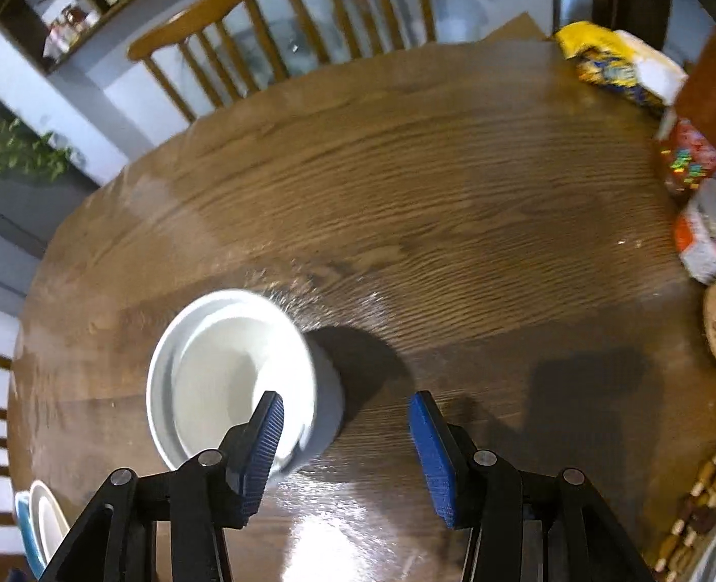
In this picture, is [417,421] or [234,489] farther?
[417,421]

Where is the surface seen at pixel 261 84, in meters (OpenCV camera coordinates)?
(-0.289, -0.651, 0.795)

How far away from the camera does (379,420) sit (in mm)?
145

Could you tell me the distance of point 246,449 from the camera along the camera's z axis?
7.7cm

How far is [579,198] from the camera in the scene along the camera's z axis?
16.4cm

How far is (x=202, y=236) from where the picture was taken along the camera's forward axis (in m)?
0.23

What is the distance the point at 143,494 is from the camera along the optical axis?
0.06 meters

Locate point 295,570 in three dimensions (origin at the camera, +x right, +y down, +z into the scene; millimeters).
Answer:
(-33, 152, 119)

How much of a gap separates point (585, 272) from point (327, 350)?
0.15m

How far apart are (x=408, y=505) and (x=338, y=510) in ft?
0.12

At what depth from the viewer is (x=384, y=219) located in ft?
0.62

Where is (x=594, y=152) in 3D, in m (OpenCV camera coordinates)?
(0.182, -0.111, 0.174)

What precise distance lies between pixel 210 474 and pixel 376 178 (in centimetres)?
19.2

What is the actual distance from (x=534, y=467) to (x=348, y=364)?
0.364ft

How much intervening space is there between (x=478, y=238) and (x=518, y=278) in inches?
1.27

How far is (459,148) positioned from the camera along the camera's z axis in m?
0.20

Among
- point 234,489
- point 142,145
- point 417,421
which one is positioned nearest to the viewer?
point 234,489

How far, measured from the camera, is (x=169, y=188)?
0.27 metres

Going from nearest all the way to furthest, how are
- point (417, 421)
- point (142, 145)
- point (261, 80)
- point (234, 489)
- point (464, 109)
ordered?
point (234, 489), point (417, 421), point (464, 109), point (261, 80), point (142, 145)

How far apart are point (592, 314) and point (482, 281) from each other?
0.223 ft

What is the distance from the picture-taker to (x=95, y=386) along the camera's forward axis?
0.20 metres

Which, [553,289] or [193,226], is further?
[193,226]

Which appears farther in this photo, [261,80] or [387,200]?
[261,80]
